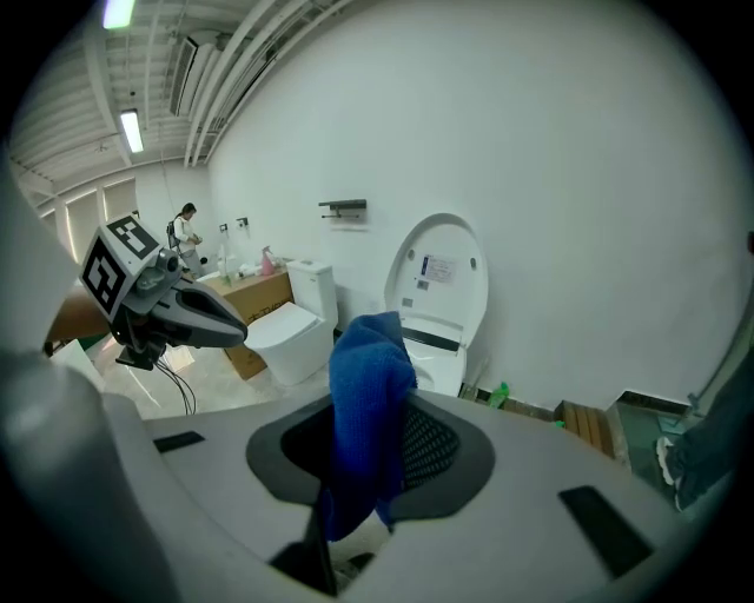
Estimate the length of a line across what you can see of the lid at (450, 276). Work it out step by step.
Actual span ≈ 41.8 cm
Edges: (396, 254), (487, 292)
Span in the image = √((487 − 396)² + (292 − 254)²) = 99 px
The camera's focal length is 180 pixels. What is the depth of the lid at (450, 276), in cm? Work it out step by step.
Distance = focal length × actual span ÷ span in the image = 180 × 41.8 ÷ 99 = 76.0 cm
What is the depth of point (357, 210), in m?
0.97
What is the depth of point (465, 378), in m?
0.98
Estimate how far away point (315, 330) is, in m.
1.08
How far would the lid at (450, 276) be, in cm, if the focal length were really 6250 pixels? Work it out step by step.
Distance = focal length × actual span ÷ span in the image = 6250 × 41.8 ÷ 99 = 2638.9 cm
